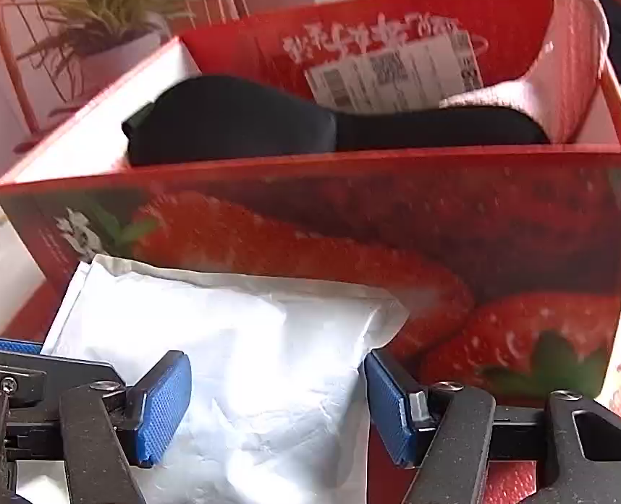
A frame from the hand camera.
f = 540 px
1. From this vantage point, how far off is the spot at pixel (480, 327)?
Around 20.7 cm
2. Could you tell me how far apart the spot at pixel (440, 176) and the spot at pixel (587, 121) really are?
Around 8.3 cm
3. Is the spot at pixel (183, 18) farther from the camera than the spot at pixel (25, 306), or is it the other way around?
The spot at pixel (183, 18)
4. For my depth test, please say which of the spot at pixel (499, 181) and the spot at pixel (587, 121) is the farther object.
The spot at pixel (587, 121)
5. What is the distance between the spot at pixel (444, 48) and the spot at pixel (499, 181), measured point to point?
Around 22.8 cm
